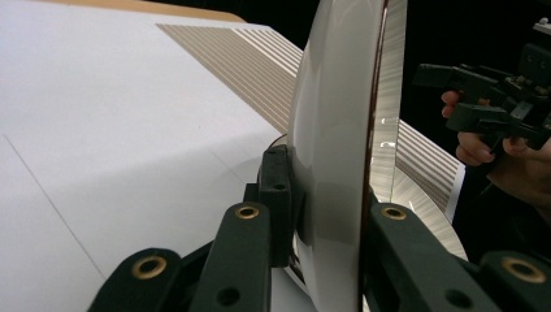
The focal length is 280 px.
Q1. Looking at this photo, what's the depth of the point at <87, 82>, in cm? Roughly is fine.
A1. About 25 centimetres.

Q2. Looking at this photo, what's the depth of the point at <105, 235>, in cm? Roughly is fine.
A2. About 16 centimetres.

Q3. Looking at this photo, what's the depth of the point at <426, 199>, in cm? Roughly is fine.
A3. About 27 centimetres.

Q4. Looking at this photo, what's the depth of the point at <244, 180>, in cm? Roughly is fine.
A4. About 25 centimetres.

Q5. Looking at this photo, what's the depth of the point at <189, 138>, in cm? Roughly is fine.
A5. About 25 centimetres.

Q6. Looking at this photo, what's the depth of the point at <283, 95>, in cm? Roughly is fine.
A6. About 40 centimetres.

